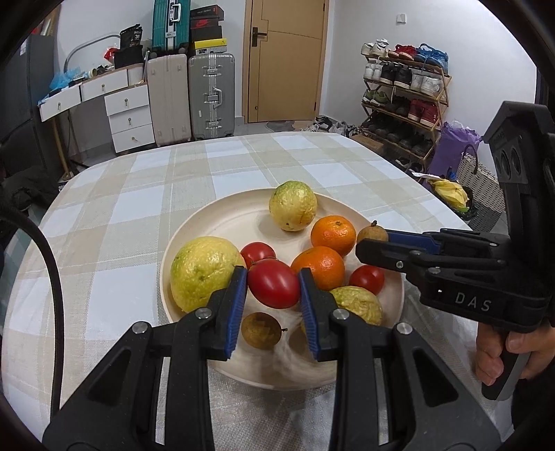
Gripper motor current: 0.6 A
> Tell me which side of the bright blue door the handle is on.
Left, but the door is light brown.
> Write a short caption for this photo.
Two black grippers pick up items from a round plate of fruit on a checked tablecloth.
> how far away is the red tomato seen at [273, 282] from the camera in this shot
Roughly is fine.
111 millimeters.
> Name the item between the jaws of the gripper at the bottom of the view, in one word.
Tomato
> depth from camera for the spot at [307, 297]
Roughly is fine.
92 millimeters.
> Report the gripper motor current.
The gripper motor current is 0.6 A.
